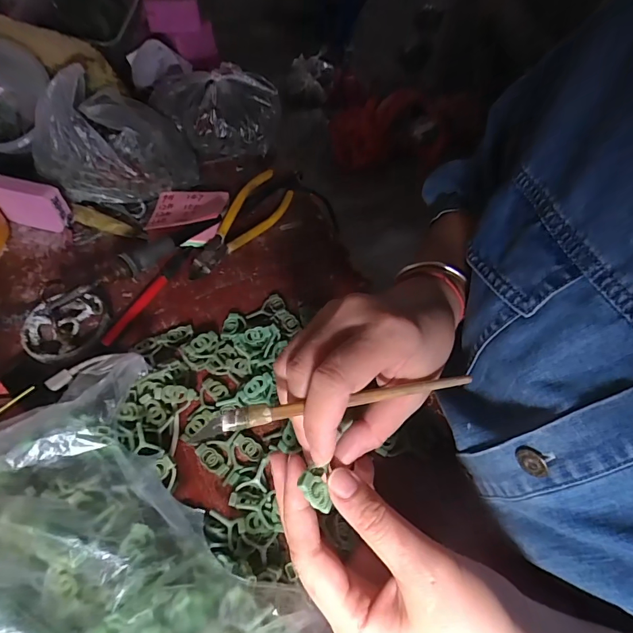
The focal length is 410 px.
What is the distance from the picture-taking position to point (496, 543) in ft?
0.891

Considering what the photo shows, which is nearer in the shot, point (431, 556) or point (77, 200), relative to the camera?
point (431, 556)

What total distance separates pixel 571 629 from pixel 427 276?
21.4cm

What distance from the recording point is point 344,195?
1666 millimetres

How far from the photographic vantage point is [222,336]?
1.150ft

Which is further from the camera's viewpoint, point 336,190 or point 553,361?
point 336,190

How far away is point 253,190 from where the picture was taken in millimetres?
448

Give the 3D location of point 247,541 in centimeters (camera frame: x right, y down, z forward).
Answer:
(-4.3, 14.2, 25.5)

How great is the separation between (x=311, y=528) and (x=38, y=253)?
383mm

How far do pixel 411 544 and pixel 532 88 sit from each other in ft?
1.073

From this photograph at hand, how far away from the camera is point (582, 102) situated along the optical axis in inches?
8.61

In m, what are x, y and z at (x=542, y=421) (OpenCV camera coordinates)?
(0.119, 0.056, 0.214)

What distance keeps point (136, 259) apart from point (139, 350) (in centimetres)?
8.1

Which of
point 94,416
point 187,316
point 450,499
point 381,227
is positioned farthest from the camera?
point 381,227

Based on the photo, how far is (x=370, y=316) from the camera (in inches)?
8.19

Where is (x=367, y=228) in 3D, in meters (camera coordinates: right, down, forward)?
(0.193, -0.333, 1.544)

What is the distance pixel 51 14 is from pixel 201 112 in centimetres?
22.5

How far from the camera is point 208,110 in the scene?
455 mm

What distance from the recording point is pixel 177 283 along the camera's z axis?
1.286 ft

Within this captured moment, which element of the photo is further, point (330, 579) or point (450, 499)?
point (450, 499)

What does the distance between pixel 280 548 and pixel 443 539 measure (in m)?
0.111

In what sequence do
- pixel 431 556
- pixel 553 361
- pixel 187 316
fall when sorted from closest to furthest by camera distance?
pixel 431 556 < pixel 553 361 < pixel 187 316

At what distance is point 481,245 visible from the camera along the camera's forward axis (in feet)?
0.885
